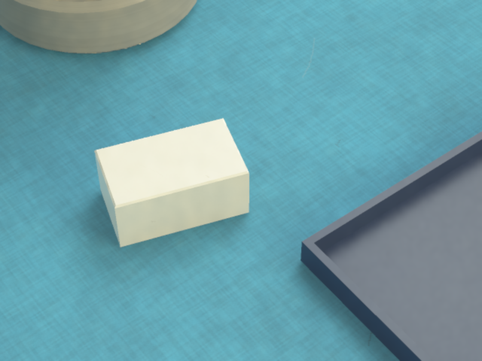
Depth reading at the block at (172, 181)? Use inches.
18.0 inches
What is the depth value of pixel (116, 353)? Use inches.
17.1 inches
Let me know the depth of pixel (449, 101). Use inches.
20.9 inches
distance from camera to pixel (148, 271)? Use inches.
18.2 inches
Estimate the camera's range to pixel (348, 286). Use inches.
17.3 inches
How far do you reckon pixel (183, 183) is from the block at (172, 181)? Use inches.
0.2 inches
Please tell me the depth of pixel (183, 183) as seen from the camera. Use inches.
18.0 inches
